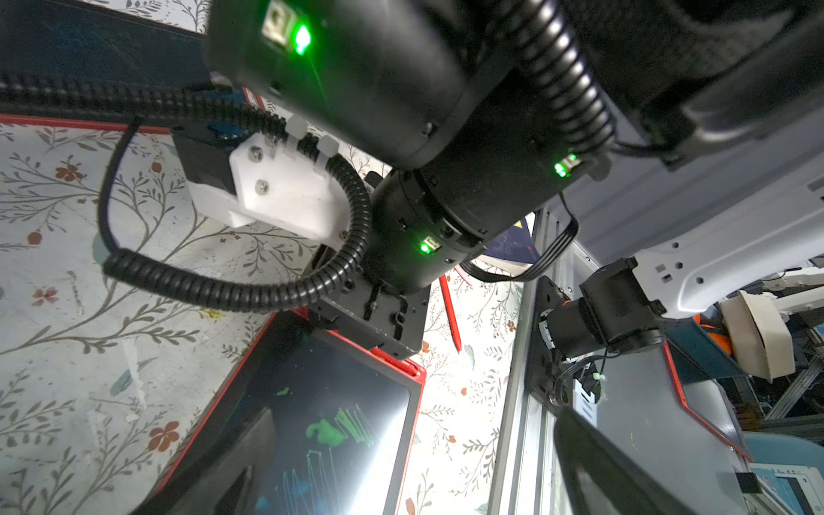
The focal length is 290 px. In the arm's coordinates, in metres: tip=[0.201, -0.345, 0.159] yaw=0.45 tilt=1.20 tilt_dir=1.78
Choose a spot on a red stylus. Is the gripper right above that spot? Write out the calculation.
Red stylus: at (456, 340)
Where the gripper would land: (305, 460)
Offset right in the picture ≈ 0.138 m
Offset up in the picture ≈ 0.106 m
Picture right, in the arm's axes = (cos(yaw), sin(yaw)) = (cos(0.45), sin(0.45)) = (0.900, 0.435)
Picture up, in the arm's axes = (-sin(yaw), cos(yaw)) = (-0.435, 0.900)
Move = offset right * picture right + offset up * picture up = 0.138 * (0.900, 0.435) + 0.106 * (-0.435, 0.900) = (0.078, 0.155) m
Goal = tip + move = (0.201, -0.345) + (0.078, 0.155) = (0.279, -0.190) m
Length of the move = sqrt(0.078^2 + 0.155^2) = 0.174 m
Lined up (within 0.02 m)? 0.174 >= 0.02, so no
